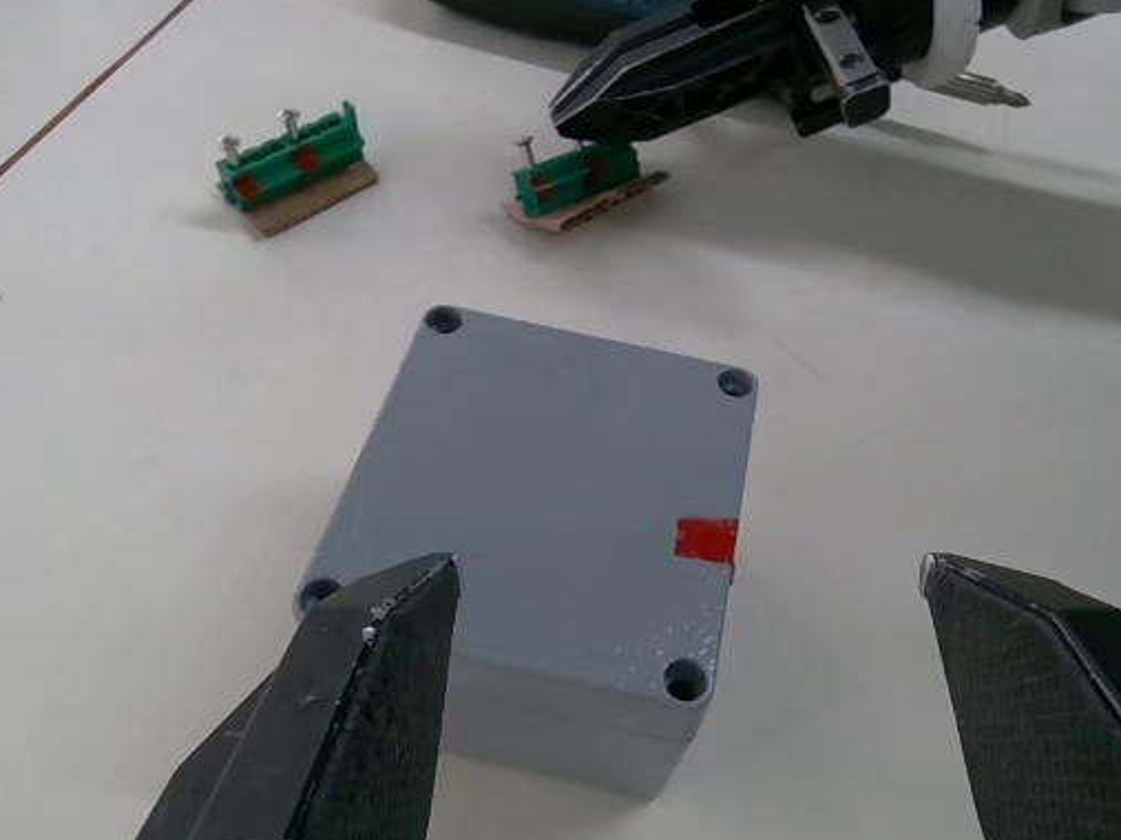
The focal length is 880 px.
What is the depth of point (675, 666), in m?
0.15
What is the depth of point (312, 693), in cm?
6.5
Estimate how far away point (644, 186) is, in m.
0.29
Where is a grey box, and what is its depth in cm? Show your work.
Location: (558, 458)
Edges: (337, 506), (726, 589)
Size in pixels = √((726 − 337)² + (589 − 506)²) = 398 px
True size ≈ 7.1 cm
Depth = focal length × true size / size in pixels = 880 × 7.1 / 398 = 15.7 cm
